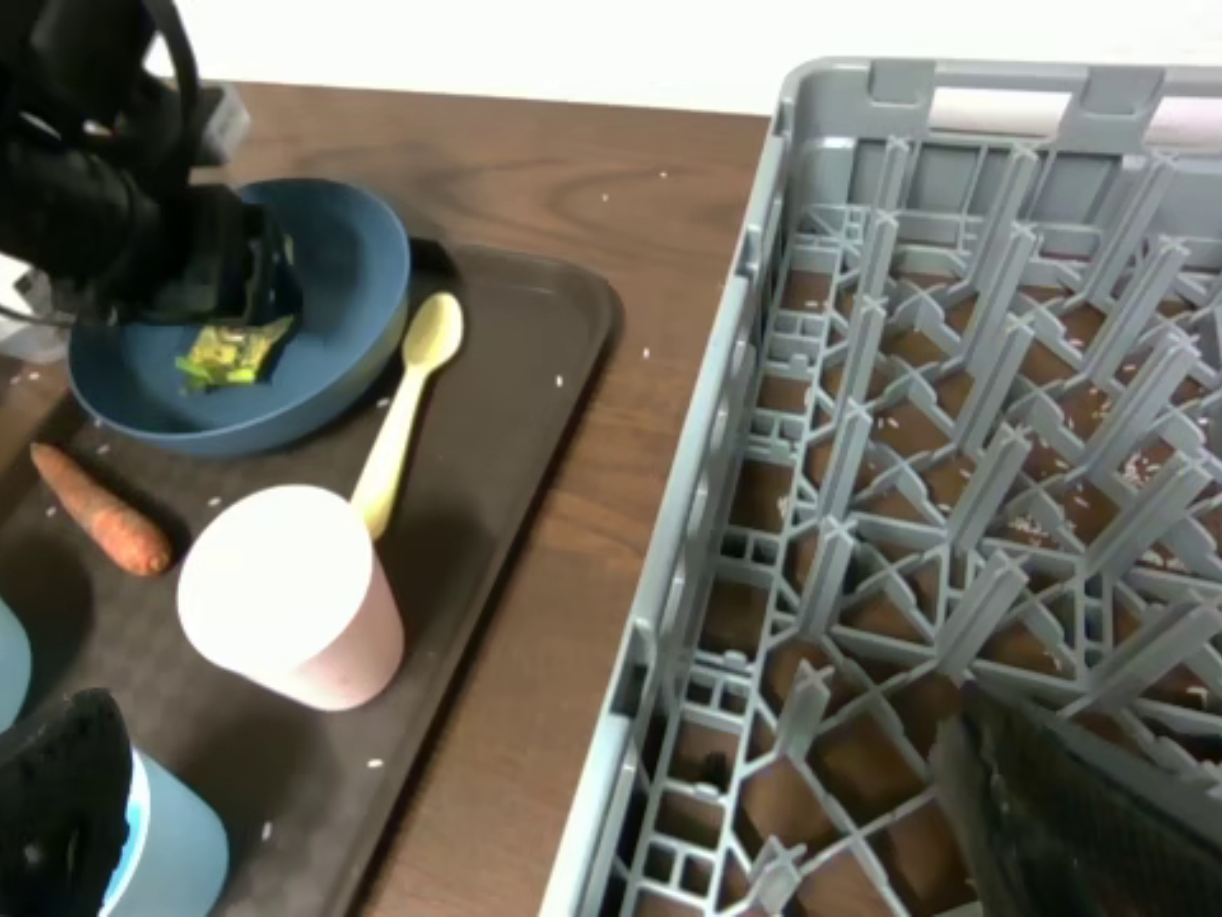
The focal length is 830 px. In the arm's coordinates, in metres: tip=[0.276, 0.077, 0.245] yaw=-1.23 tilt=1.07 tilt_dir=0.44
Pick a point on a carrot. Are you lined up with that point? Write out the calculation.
Carrot: at (128, 536)
Where the gripper would land, going straight down: below the image
Error right in the image ≈ -0.239 m
Error up in the image ≈ 0.180 m
Image right, in the arm's axes = (cos(yaw), sin(yaw)) = (cos(-1.23), sin(-1.23)) = (0.334, -0.942)
Image up, in the arm's axes = (-sin(yaw), cos(yaw)) = (0.942, 0.334)
Move = error right × image right + error up × image up = -0.239 × (0.334, -0.942) + 0.180 × (0.942, 0.334) = (0.090, 0.285) m
Target = tip + move = (0.276, 0.077) + (0.090, 0.285) = (0.366, 0.362) m
Length of the move = √(0.090² + 0.285²) = 0.299 m
Lined up (within 0.02 m)? 0.299 ≥ 0.02, so no
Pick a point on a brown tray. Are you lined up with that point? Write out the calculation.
Brown tray: at (268, 755)
Where the gripper would land, going straight down: below the image
Error right in the image ≈ -0.157 m
Error up in the image ≈ 0.079 m
Image right, in the arm's axes = (cos(yaw), sin(yaw)) = (cos(-1.23), sin(-1.23)) = (0.334, -0.942)
Image up, in the arm's axes = (-sin(yaw), cos(yaw)) = (0.942, 0.334)
Move = error right × image right + error up × image up = -0.157 × (0.334, -0.942) + 0.079 × (0.942, 0.334) = (0.022, 0.174) m
Target = tip + move = (0.276, 0.077) + (0.022, 0.174) = (0.298, 0.251) m
Length of the move = √(0.022² + 0.174²) = 0.175 m
Lined up (within 0.02 m)? 0.175 ≥ 0.02, so no
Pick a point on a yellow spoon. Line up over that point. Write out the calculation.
Yellow spoon: at (434, 340)
Where the gripper would land, going straight down: below the image
Error right in the image ≈ -0.095 m
Error up in the image ≈ 0.304 m
Image right, in the arm's axes = (cos(yaw), sin(yaw)) = (cos(-1.23), sin(-1.23)) = (0.334, -0.942)
Image up, in the arm's axes = (-sin(yaw), cos(yaw)) = (0.942, 0.334)
Move = error right × image right + error up × image up = -0.095 × (0.334, -0.942) + 0.304 × (0.942, 0.334) = (0.255, 0.191) m
Target = tip + move = (0.276, 0.077) + (0.255, 0.191) = (0.531, 0.268) m
Length of the move = √(0.255² + 0.191²) = 0.319 m
Lined up before the move (within 0.02 m)? 0.319 ≥ 0.02, so no
